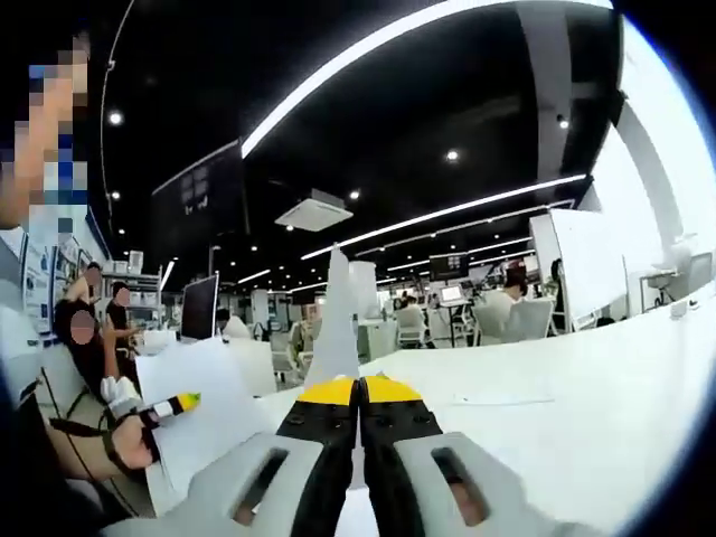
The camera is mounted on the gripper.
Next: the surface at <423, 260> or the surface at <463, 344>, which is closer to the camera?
surface at <463, 344>
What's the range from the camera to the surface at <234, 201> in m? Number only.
0.69
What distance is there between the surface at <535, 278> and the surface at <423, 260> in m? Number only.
2.85
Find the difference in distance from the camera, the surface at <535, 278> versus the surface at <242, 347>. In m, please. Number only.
2.56
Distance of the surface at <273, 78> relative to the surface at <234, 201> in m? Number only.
1.69
